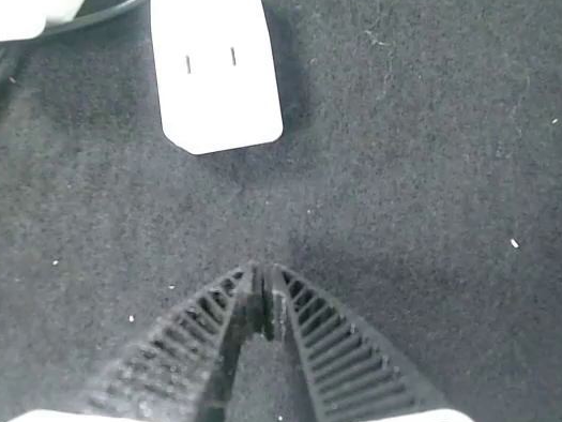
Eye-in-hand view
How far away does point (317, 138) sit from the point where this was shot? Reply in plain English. The estimated depth of point (317, 138) from the camera is 0.149 metres.
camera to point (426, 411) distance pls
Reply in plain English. The distance between the camera and point (426, 411) comes out to 0.082 metres.
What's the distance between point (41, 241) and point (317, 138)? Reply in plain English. In the real scene, point (41, 241) and point (317, 138) are separated by 0.092 metres, point to point.
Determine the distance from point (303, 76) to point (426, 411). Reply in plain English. Measured point to point, point (303, 76) and point (426, 411) are 0.104 metres apart.
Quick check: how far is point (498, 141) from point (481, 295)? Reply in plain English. In the real scene, point (498, 141) and point (481, 295) are separated by 0.045 metres, point to point.
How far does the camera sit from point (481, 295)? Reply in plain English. The distance between the camera and point (481, 295) comes out to 0.140 metres.
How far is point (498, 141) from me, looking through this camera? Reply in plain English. Measured from the camera, point (498, 141) is 0.143 metres away.
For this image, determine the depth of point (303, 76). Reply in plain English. From where the picture was taken, point (303, 76) is about 0.151 metres away.
